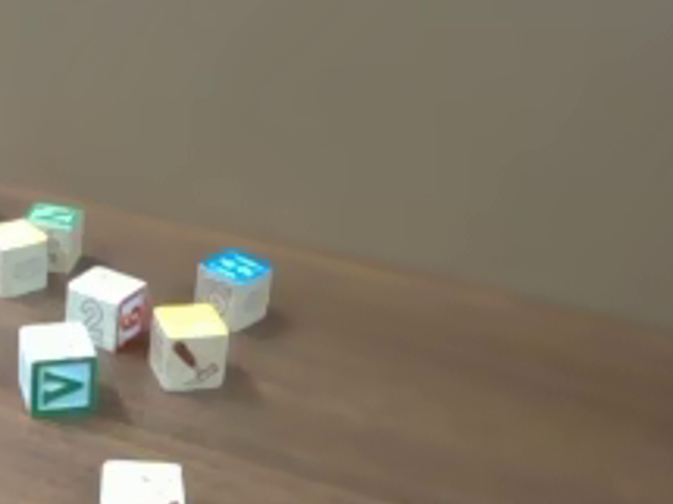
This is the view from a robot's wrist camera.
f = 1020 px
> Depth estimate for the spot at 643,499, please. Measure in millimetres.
Close to 459 mm.
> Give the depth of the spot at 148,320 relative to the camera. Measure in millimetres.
It's 529 mm away.
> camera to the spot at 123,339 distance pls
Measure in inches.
It's 19.6 in away.
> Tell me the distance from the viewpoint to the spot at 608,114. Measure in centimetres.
About 58.5 cm.
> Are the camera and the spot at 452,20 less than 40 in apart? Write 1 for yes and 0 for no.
1
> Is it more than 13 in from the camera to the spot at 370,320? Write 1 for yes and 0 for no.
1
